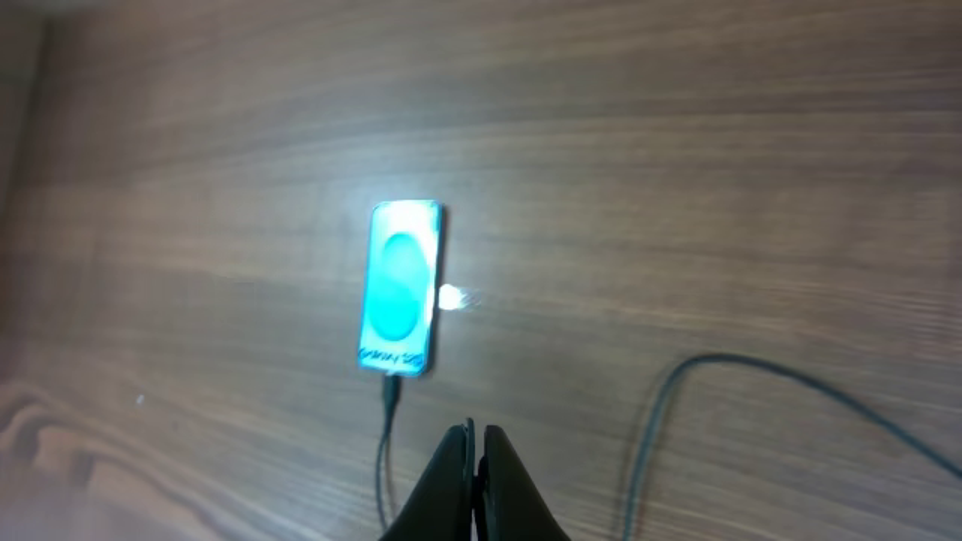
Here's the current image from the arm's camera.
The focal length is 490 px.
The depth of the phone seen at (406,220) is 43 cm.
The physical length of the phone seen at (406,220) comes to roughly 15 cm.
